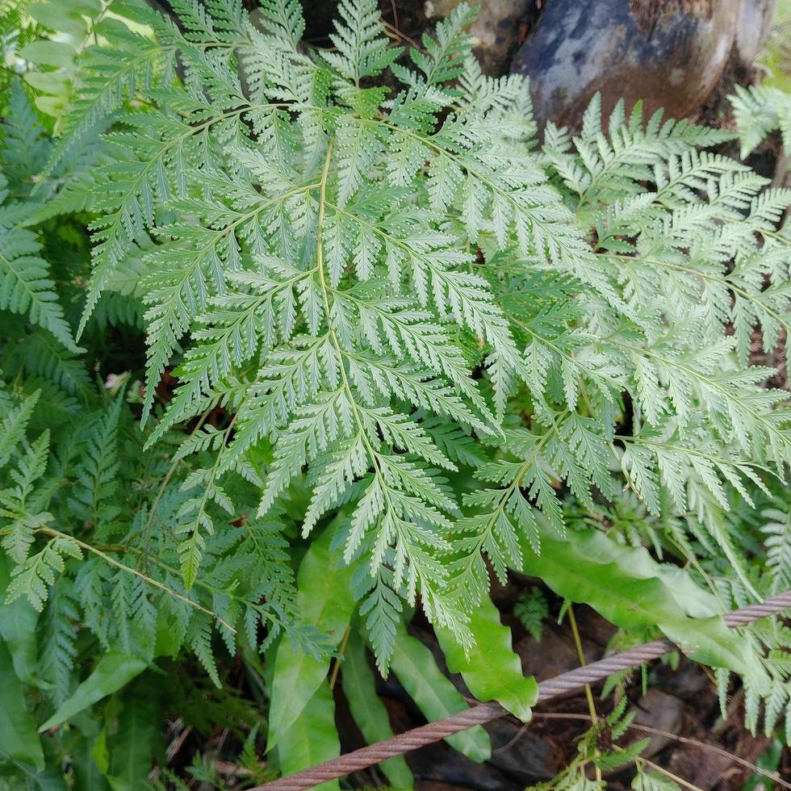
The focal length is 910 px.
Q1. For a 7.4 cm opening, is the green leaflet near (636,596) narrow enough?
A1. yes

